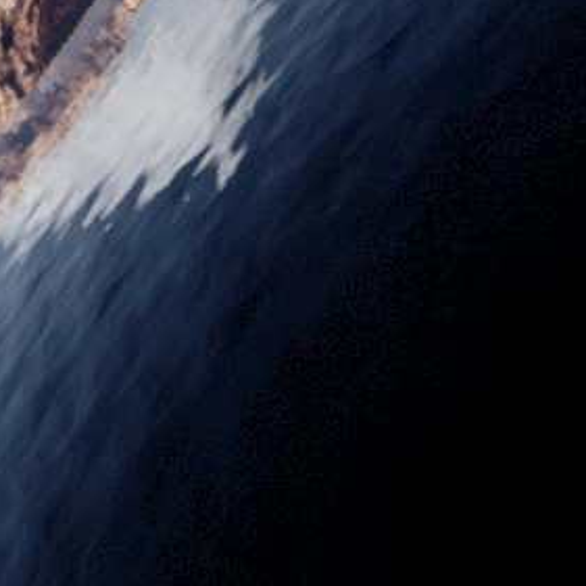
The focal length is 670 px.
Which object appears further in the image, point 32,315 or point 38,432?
point 32,315

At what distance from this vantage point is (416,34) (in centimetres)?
4233

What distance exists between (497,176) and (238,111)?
32851 mm

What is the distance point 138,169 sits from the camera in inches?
2695

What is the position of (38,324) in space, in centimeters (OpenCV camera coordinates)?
(-2240, 297, 6412)

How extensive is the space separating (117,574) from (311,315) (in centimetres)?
1582

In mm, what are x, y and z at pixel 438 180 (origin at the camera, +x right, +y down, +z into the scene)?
(7218, -5472, 32134)

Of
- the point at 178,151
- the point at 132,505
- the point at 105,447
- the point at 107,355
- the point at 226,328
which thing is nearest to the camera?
the point at 132,505

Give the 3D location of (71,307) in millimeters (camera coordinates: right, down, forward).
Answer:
(-18325, 1376, 60134)

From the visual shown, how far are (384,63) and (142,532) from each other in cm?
3117

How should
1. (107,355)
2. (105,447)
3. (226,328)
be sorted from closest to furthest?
(226,328) < (105,447) < (107,355)

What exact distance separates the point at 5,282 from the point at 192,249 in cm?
4074

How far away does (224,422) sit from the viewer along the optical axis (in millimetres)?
34258

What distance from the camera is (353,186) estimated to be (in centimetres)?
3767

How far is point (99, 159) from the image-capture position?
81.7 metres

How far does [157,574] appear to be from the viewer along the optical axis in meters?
31.4

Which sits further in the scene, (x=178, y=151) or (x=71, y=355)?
(x=178, y=151)

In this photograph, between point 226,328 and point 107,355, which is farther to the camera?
point 107,355

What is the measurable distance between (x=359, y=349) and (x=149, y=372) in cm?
1816

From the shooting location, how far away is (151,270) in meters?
52.2

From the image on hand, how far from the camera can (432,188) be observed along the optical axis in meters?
32.2

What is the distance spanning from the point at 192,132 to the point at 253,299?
95.4ft

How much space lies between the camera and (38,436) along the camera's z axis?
50.1 meters
